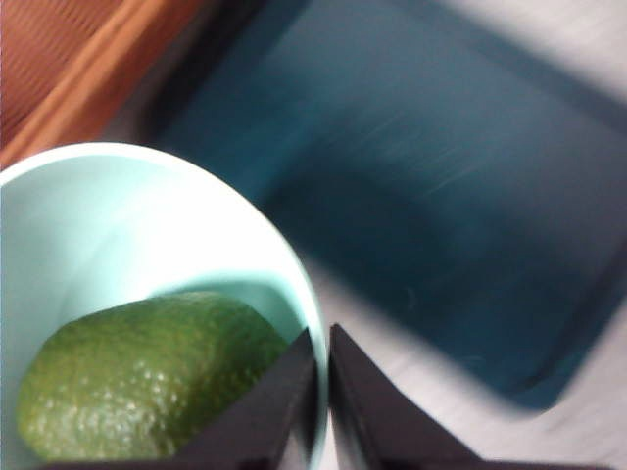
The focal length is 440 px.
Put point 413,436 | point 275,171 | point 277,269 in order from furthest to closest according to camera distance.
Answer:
point 275,171
point 277,269
point 413,436

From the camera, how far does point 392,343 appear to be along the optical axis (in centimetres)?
22.7

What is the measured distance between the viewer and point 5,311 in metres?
0.14

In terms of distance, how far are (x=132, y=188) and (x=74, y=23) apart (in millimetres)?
192

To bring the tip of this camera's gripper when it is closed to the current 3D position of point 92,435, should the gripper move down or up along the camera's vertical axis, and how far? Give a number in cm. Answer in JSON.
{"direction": "down", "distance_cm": 2.2}

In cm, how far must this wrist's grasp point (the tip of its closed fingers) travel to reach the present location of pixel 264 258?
3.5

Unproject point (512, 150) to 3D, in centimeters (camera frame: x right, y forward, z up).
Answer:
(9.8, 22.7, 4.3)

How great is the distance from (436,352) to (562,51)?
16.8 cm

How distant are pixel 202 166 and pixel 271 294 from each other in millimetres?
129

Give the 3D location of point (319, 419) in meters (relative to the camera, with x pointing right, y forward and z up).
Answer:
(0.000, 0.101, -0.043)

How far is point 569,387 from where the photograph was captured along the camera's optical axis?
0.701ft

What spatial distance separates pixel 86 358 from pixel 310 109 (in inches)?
6.71

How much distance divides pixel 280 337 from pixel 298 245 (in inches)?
3.93

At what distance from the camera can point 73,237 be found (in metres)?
0.15

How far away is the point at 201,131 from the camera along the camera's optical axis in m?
0.25

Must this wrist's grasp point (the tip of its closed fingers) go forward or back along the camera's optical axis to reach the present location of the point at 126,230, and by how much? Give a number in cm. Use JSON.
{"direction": "forward", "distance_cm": 2.7}

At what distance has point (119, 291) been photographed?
159 millimetres

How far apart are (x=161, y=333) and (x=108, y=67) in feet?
0.44

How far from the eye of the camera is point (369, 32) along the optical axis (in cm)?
24.4

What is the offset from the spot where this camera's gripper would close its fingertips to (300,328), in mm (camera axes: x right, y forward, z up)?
(-7, 12, 1)

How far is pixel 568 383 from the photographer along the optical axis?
0.700 ft

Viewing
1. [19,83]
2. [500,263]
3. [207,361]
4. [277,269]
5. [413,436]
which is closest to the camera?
[413,436]

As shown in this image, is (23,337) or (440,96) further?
(440,96)

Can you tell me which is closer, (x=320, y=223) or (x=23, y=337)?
(x=23, y=337)

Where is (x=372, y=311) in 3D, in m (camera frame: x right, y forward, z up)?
(0.027, 0.228, -0.040)

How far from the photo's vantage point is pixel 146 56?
0.817 feet

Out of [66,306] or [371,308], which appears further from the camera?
[371,308]
